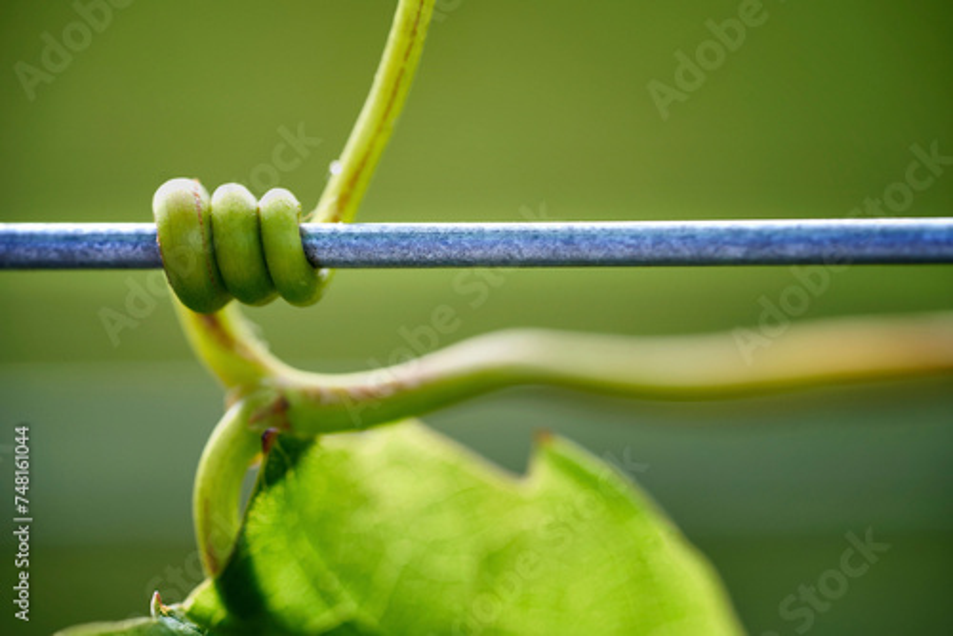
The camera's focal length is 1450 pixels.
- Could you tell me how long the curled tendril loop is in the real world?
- ~0.4 inches
